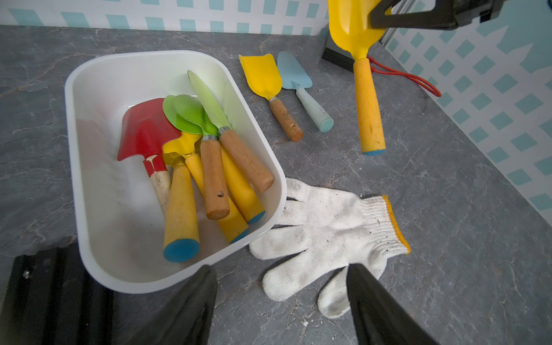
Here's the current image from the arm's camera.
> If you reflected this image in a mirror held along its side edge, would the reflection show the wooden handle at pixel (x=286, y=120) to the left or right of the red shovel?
Left.
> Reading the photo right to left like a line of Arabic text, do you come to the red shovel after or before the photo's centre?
After.
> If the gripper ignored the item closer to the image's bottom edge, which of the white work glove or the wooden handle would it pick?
The wooden handle.
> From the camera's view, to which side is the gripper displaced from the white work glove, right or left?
Left.
